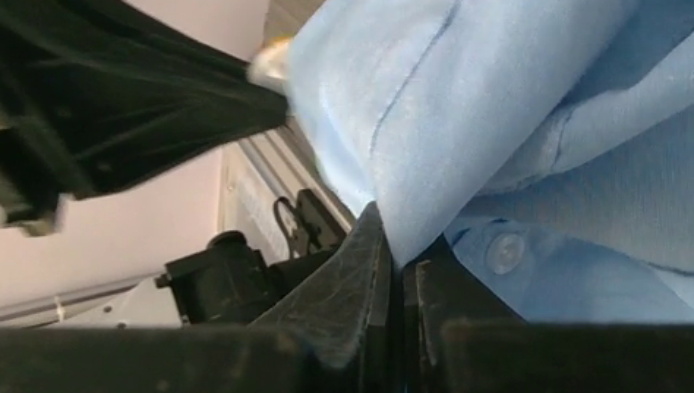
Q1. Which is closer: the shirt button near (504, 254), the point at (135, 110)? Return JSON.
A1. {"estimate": "shirt button near (504, 254)"}

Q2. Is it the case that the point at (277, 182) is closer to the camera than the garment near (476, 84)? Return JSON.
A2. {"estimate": false}

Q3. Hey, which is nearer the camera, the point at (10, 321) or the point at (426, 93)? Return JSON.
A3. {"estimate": "point at (426, 93)"}

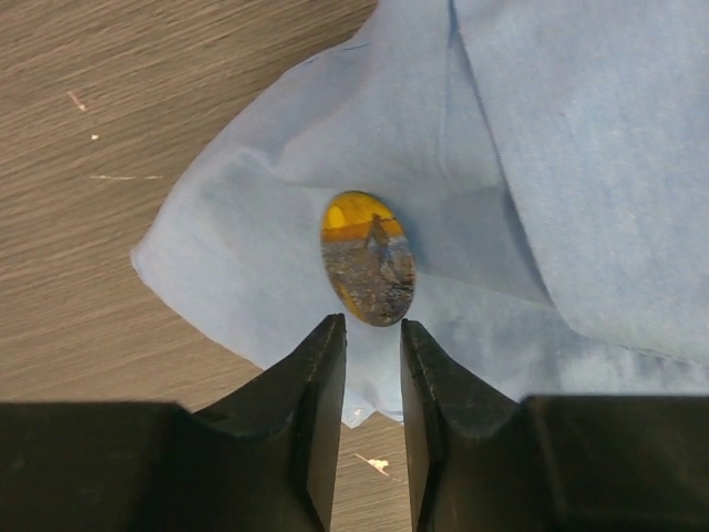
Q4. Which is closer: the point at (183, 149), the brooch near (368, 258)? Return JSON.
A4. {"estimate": "brooch near (368, 258)"}

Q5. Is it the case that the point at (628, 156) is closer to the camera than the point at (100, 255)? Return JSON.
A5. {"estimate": true}

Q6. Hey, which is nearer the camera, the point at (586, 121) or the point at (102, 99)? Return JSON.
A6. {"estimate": "point at (586, 121)"}

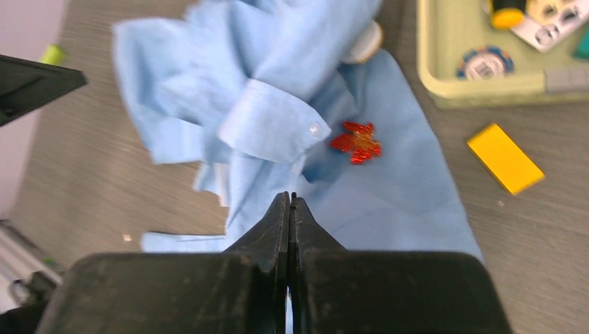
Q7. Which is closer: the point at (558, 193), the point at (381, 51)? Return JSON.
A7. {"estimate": "point at (558, 193)"}

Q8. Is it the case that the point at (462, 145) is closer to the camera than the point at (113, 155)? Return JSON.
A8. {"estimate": true}

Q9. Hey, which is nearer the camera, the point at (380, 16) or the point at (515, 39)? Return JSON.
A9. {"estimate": "point at (515, 39)"}

